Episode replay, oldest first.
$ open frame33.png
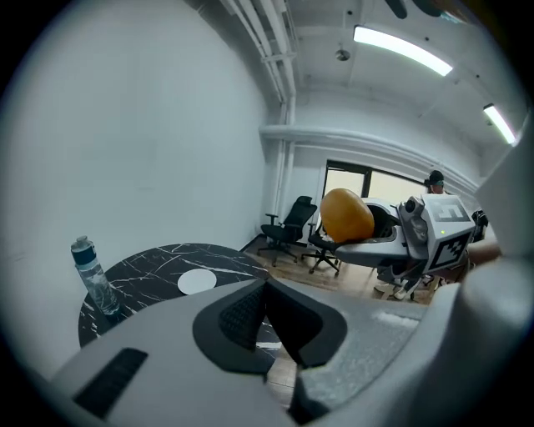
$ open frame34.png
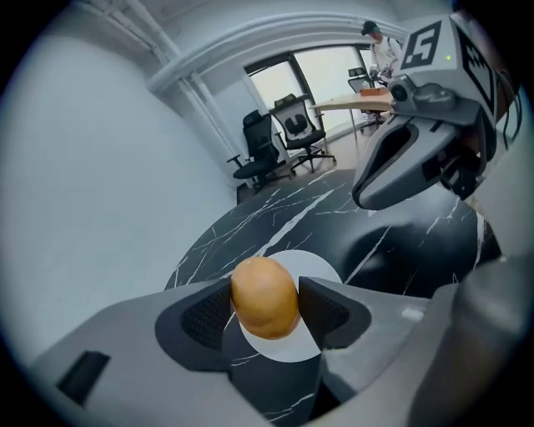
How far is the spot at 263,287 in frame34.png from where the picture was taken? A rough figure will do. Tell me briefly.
Close to 93 mm.
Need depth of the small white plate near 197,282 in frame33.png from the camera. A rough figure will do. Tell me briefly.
Looks like 433 mm.
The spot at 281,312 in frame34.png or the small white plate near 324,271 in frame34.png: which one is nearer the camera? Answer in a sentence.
The closer one is the spot at 281,312 in frame34.png.
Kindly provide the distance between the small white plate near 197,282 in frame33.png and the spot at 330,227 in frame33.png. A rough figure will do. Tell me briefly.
approx 525 mm
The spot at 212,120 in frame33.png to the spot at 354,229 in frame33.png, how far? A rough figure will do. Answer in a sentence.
I get 1324 mm.
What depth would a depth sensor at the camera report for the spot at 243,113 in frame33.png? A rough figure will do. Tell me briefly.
Around 1333 mm.
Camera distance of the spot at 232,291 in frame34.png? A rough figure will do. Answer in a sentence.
It's roughly 97 mm from the lens.
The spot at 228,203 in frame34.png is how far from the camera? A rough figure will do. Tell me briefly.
Somewhere near 1550 mm.
